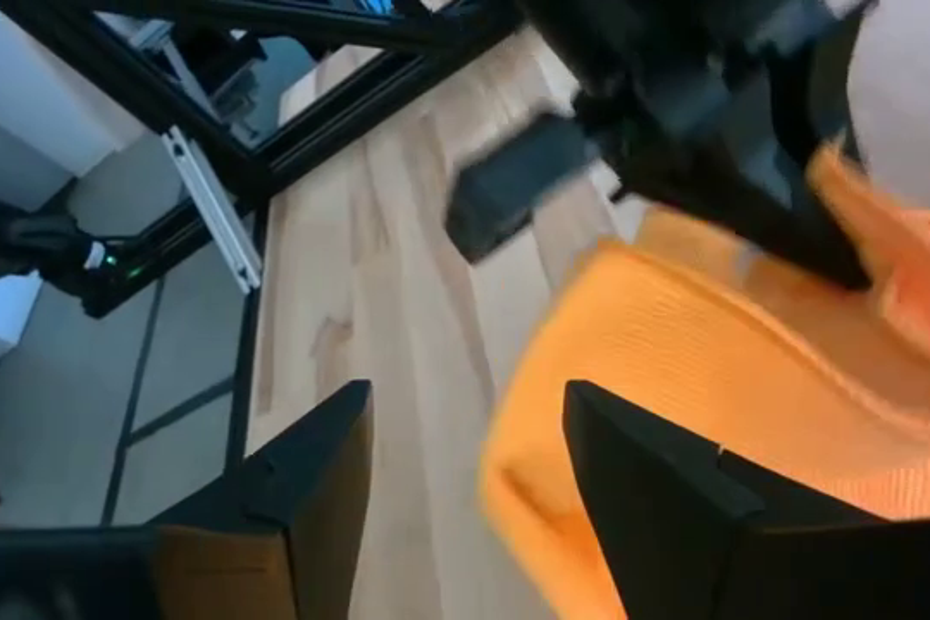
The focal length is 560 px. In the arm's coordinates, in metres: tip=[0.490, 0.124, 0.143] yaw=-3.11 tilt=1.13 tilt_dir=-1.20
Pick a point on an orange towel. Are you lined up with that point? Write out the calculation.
Orange towel: at (870, 362)
Spot straight below the gripper: (688, 560)
Error right in the picture ≈ 0.077 m
Error up in the picture ≈ 0.047 m
Picture right, in the arm's axes = (cos(yaw), sin(yaw)) = (cos(-3.11), sin(-3.11)) = (-1.000, -0.032)
Picture up, in the arm's axes = (-sin(yaw), cos(yaw)) = (0.032, -1.000)
Move = error right × picture right + error up × picture up = 0.077 × (-1.000, -0.032) + 0.047 × (0.032, -1.000) = (-0.075, -0.049) m
Target = tip + move = (0.490, 0.124) + (-0.075, -0.049) = (0.415, 0.075) m
Distance to move = √((-0.075)² + (-0.049)²) = 0.090 m
Lined up (within 0.02 m)? 0.090 ≥ 0.02, so no
